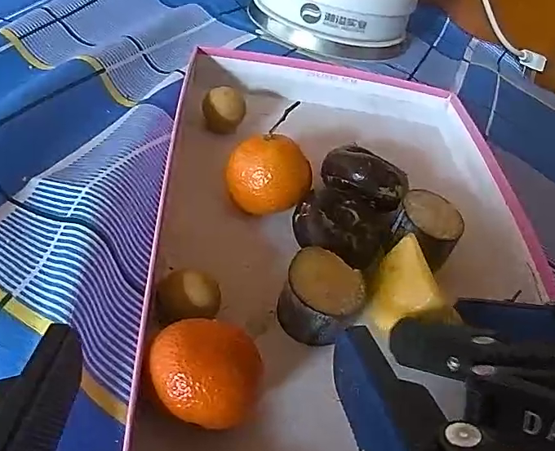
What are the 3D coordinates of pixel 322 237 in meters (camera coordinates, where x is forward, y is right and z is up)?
(0.216, 0.020, -0.005)

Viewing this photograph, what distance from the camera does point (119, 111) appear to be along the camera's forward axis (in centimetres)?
29.4

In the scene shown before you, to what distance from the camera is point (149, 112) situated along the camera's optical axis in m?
0.280

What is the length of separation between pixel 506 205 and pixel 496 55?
33.9cm

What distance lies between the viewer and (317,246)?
217 mm

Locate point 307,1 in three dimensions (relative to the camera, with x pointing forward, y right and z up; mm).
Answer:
(384, 29, 183)

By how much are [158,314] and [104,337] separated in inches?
0.90

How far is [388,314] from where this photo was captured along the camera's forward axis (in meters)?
0.201

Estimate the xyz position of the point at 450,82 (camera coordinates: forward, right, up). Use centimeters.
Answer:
(42.7, 16.1, 12.7)

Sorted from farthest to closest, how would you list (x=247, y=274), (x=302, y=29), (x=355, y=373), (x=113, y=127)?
(x=302, y=29)
(x=113, y=127)
(x=247, y=274)
(x=355, y=373)

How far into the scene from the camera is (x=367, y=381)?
93 mm

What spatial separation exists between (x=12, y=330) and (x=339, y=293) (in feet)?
0.428

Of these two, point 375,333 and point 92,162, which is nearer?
point 375,333

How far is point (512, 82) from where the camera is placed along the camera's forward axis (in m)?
0.472

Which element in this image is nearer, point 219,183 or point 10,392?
point 10,392

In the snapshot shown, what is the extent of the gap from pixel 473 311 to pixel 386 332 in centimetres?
3.9

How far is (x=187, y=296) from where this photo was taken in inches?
7.12

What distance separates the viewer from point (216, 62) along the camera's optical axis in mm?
313

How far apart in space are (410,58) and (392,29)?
43 millimetres

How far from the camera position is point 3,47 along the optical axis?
30.0 cm

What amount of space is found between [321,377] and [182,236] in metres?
0.090

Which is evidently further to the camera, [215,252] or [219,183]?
[219,183]

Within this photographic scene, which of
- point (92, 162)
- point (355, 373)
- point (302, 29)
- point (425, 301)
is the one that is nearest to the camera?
point (355, 373)
